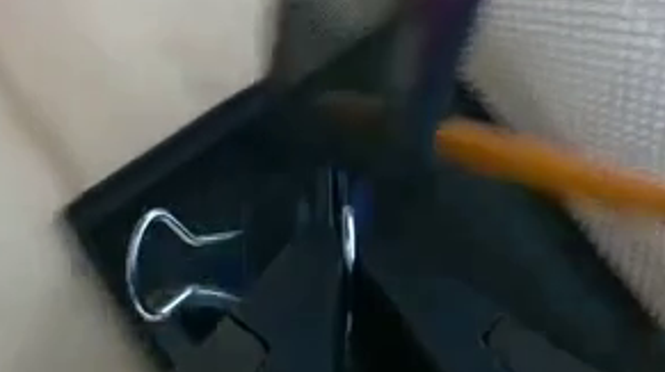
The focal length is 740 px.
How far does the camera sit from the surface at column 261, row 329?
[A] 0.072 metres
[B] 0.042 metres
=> [A] 0.072 metres
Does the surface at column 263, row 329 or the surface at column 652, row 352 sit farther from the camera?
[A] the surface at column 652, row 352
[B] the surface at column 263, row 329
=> [A] the surface at column 652, row 352
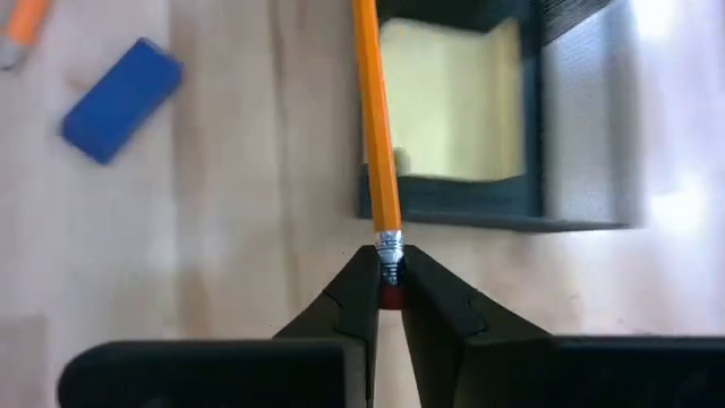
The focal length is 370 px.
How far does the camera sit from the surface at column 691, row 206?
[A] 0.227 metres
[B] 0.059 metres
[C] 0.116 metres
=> [A] 0.227 metres
